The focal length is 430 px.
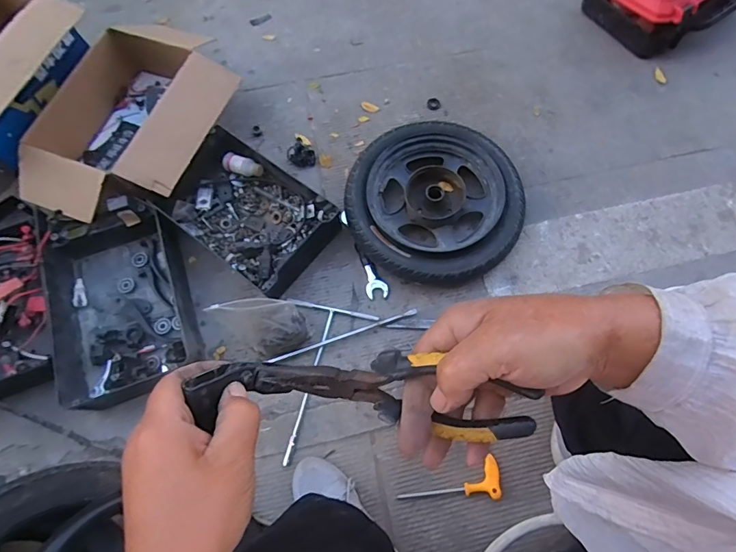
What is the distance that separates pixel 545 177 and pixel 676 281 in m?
0.338

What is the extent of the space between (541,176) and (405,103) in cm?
35.9

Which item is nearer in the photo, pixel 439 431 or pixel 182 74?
pixel 439 431

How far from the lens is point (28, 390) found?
81.6cm

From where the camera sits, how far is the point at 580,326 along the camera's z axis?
215mm

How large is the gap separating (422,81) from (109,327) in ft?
2.796

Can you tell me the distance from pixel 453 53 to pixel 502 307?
3.348 ft

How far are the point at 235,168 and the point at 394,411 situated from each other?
0.798m

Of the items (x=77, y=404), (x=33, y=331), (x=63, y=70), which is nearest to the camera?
(x=77, y=404)

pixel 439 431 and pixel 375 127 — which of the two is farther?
pixel 375 127

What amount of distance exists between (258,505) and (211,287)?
41.6 centimetres

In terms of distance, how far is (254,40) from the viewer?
114.3cm

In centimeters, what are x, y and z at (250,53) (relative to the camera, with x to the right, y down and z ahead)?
(-28.7, -55.8, 112.9)

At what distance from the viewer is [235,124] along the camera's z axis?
1.050 meters

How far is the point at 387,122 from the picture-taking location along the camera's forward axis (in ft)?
3.288

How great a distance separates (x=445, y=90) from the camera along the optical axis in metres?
1.022

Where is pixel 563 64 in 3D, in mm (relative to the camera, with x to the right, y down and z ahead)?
(483, -521, 1021)

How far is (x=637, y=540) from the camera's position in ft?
1.175

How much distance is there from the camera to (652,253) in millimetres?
817

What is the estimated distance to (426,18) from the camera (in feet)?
3.698

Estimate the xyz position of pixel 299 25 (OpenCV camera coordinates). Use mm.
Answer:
(-171, -652, 1157)

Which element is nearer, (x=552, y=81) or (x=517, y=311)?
(x=517, y=311)

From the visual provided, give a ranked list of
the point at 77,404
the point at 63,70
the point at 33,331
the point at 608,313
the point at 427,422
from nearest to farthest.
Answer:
1. the point at 608,313
2. the point at 427,422
3. the point at 77,404
4. the point at 33,331
5. the point at 63,70
